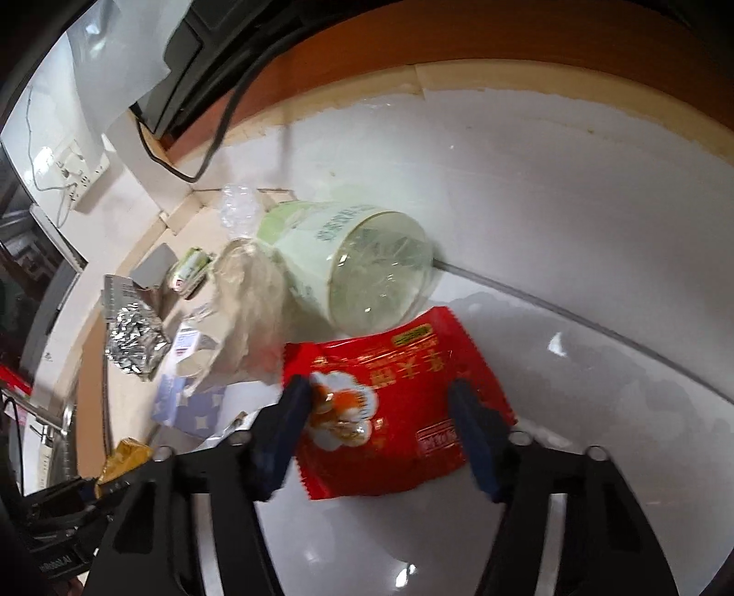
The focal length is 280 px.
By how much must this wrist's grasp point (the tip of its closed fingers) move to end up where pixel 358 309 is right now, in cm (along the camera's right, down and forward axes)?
(-0.9, -4.0, 0.1)

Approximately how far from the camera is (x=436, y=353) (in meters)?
0.12

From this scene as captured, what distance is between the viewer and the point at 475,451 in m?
0.08

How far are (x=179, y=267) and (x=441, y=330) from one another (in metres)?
0.29

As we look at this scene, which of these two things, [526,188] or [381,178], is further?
[381,178]

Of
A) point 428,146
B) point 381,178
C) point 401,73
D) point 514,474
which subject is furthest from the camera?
point 381,178

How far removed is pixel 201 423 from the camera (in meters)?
0.14

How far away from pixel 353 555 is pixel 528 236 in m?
0.18

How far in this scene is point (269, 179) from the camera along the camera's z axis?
0.22 meters

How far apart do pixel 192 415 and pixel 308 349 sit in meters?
0.09

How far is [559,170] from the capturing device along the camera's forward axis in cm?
8.3

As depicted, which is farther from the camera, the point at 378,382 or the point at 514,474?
the point at 378,382

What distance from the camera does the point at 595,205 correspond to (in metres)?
0.08

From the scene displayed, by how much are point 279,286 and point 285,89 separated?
0.400 ft

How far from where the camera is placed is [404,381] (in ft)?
0.37

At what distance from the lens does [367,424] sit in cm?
10.3

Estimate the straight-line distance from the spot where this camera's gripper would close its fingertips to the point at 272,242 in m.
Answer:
0.10

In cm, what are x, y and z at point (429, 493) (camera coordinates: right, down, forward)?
(2.4, 8.0, 10.8)

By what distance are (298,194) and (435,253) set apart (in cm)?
12.8

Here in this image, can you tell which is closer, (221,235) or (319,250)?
(319,250)

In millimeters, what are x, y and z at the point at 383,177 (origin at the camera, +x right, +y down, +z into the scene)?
(4, -79, 148)

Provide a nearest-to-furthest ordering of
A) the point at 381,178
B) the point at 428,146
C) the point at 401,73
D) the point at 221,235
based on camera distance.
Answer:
the point at 401,73
the point at 428,146
the point at 381,178
the point at 221,235

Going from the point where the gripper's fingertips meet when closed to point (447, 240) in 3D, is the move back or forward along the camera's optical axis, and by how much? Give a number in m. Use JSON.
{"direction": "forward", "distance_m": 0.030}

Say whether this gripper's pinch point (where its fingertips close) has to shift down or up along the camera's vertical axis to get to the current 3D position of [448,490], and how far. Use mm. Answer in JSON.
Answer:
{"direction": "down", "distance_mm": 41}

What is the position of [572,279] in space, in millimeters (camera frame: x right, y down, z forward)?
(101, -19, 120)

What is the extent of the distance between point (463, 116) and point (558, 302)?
11.0 cm

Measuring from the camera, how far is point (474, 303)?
0.507 ft
